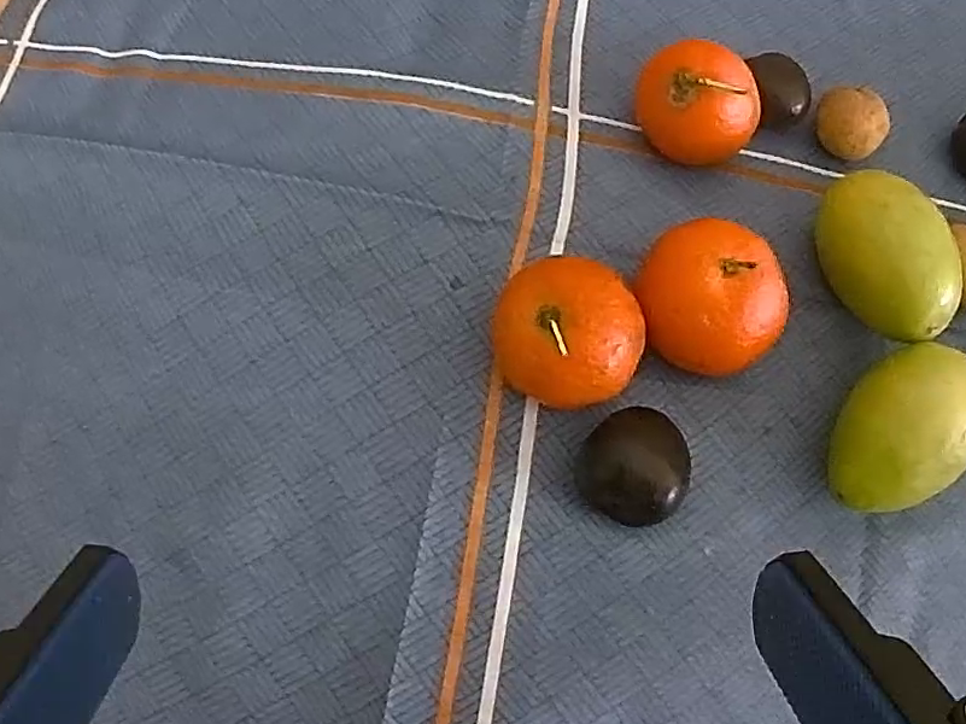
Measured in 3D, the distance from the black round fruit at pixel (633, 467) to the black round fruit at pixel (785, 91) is 13 cm.
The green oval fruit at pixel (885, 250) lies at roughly 17 cm from the camera.
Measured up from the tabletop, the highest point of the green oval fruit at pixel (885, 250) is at 3 cm.
